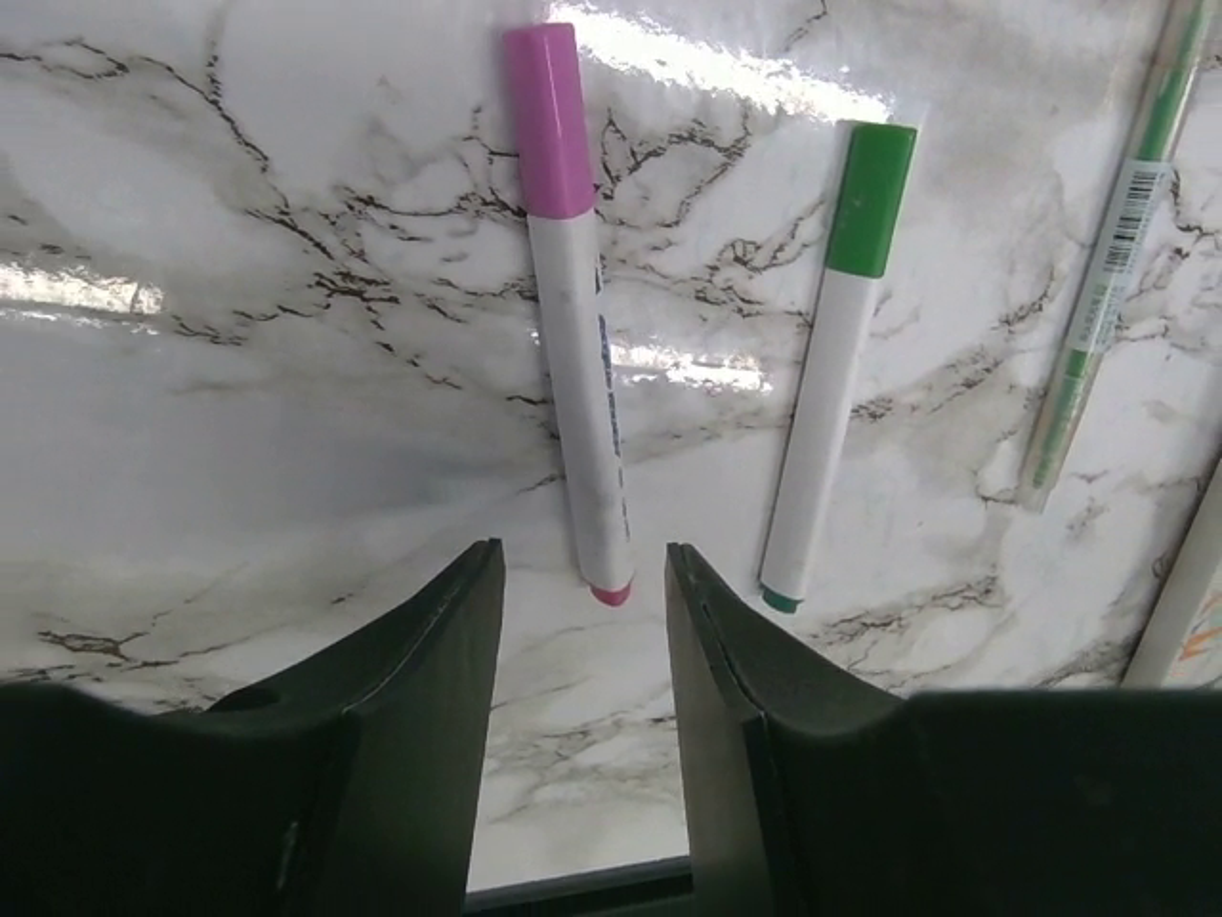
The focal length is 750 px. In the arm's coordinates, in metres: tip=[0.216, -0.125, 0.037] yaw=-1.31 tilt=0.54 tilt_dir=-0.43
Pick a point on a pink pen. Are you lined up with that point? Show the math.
Pink pen: at (575, 383)
Spot straight below the gripper: (544, 497)
Error right in the image ≈ 0.007 m
Error up in the image ≈ 0.029 m
Image right, in the arm's axes = (cos(yaw), sin(yaw)) = (cos(-1.31), sin(-1.31)) = (0.258, -0.966)
Image up, in the arm's axes = (-sin(yaw), cos(yaw)) = (0.966, 0.258)
Move = error right × image right + error up × image up = 0.007 × (0.258, -0.966) + 0.029 × (0.966, 0.258) = (0.030, 0.001) m
Target = tip + move = (0.216, -0.125) + (0.030, 0.001) = (0.246, -0.124) m
Distance to move = √(0.030² + 0.001²) = 0.030 m
Lined up (within 0.02 m)? 0.030 ≥ 0.02, so no
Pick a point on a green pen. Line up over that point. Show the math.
Green pen: at (825, 423)
Spot straight below the gripper: (544, 497)
Error right in the image ≈ 0.067 m
Error up in the image ≈ 0.012 m
Image right, in the arm's axes = (cos(yaw), sin(yaw)) = (cos(-1.31), sin(-1.31)) = (0.258, -0.966)
Image up, in the arm's axes = (-sin(yaw), cos(yaw)) = (0.966, 0.258)
Move = error right × image right + error up × image up = 0.067 × (0.258, -0.966) + 0.012 × (0.966, 0.258) = (0.029, -0.062) m
Target = tip + move = (0.216, -0.125) + (0.029, -0.062) = (0.245, -0.187) m
Distance to move = √(0.029² + (-0.062)²) = 0.068 m
Lined up to begin with (within 0.02 m)? 0.068 ≥ 0.02, so no
